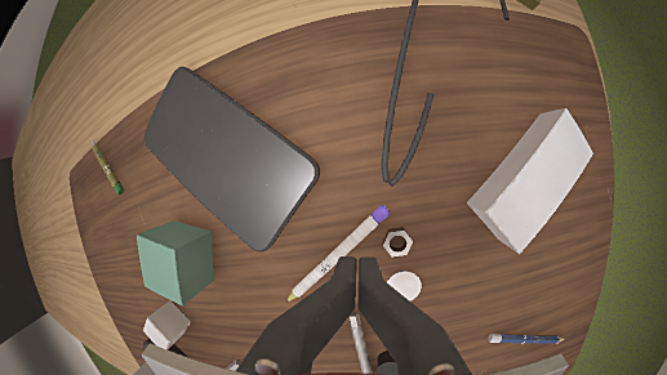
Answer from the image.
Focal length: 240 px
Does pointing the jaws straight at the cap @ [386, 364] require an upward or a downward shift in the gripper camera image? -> down
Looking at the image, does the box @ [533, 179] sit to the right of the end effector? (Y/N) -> Y.
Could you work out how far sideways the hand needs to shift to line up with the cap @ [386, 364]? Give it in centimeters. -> 2.3 to the right
